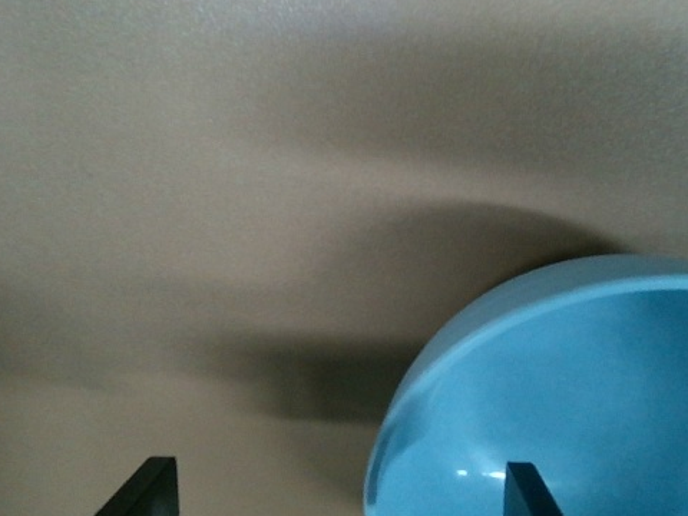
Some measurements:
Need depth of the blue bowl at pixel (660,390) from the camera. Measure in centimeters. Approximately 17.8 centimeters
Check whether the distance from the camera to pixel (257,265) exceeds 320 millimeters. No
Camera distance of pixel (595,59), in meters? Approximately 0.148 meters
